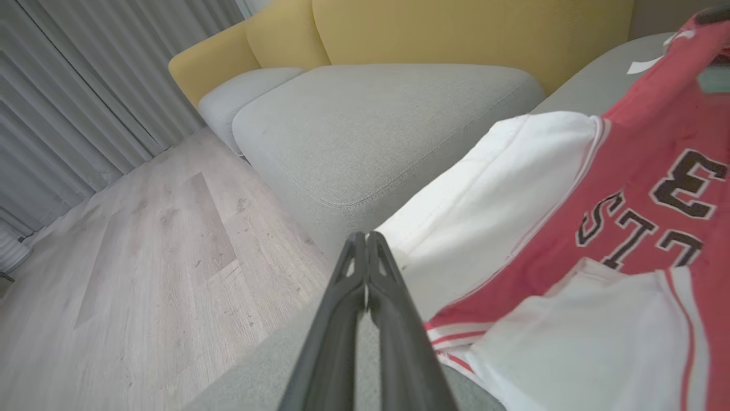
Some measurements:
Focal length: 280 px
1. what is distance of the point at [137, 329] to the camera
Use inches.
36.8 inches.
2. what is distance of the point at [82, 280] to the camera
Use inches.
53.1 inches.
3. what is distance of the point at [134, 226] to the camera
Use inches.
63.3 inches.
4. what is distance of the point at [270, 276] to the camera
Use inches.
35.7 inches.
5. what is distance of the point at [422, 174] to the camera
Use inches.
19.2 inches.
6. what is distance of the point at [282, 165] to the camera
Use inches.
26.0 inches.
